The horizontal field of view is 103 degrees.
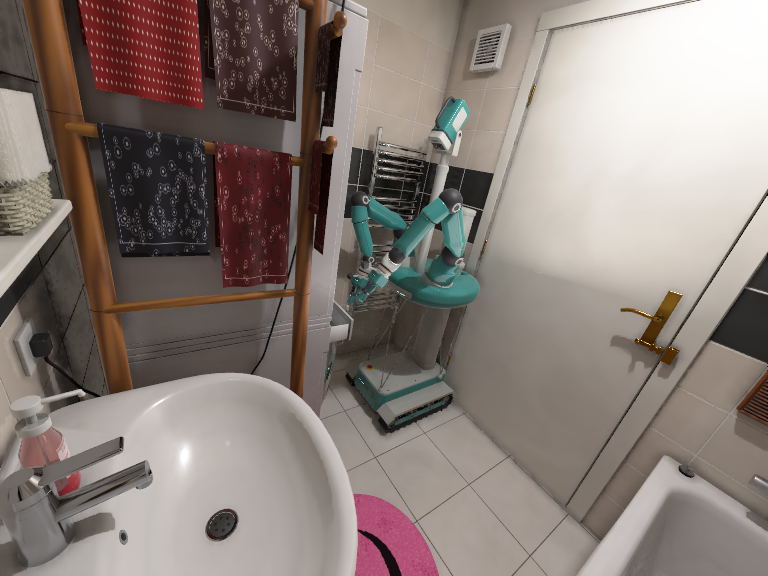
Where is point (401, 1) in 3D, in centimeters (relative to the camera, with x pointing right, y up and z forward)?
(8.7, 142.6, 151.7)

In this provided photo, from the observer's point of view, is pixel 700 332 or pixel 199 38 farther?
pixel 700 332

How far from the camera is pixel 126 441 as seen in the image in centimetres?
56.3

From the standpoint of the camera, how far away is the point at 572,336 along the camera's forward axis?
4.561 feet

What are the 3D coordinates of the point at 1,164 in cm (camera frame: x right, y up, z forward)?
(-40.0, 12.9, 31.8)

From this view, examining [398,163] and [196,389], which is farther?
[398,163]

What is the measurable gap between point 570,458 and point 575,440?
102 mm

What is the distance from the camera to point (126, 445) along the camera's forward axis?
21.99 inches

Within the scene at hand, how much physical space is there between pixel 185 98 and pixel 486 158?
1.485m

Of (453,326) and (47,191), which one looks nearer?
(47,191)

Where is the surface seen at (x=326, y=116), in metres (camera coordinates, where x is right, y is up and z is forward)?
(-0.131, 0.390, 0.693)

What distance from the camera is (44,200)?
42.1cm

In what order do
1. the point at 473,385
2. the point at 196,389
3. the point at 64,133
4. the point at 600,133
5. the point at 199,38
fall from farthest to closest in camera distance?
the point at 473,385, the point at 600,133, the point at 196,389, the point at 199,38, the point at 64,133

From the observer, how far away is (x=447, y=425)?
1844mm

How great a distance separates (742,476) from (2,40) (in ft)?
7.622

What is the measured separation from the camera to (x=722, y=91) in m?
0.961

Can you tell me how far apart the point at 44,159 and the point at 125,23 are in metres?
0.270

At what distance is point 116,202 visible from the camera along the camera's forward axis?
22.63 inches

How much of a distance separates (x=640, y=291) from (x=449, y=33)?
1.674 metres

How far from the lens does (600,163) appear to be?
124.2cm

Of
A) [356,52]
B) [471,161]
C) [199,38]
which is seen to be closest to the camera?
[199,38]

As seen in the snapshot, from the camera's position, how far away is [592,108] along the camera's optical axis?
1.247 meters

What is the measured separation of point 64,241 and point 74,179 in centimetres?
55.0
